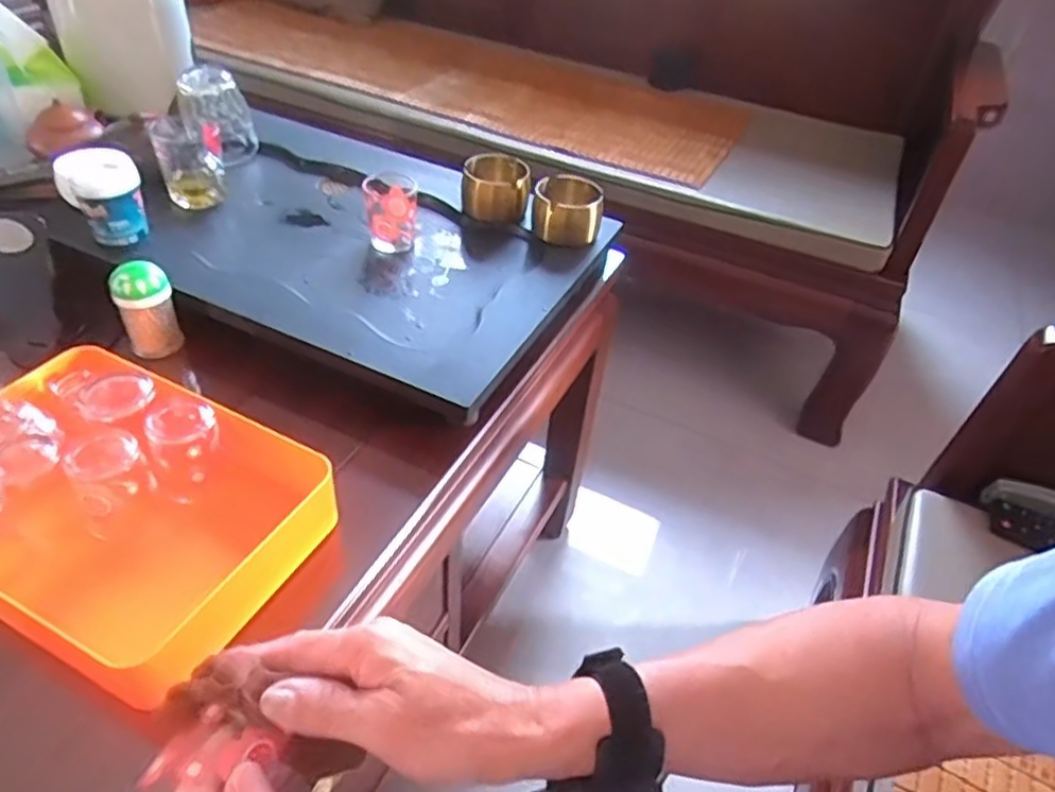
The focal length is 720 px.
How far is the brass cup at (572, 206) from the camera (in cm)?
81.5
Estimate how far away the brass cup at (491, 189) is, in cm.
84.4
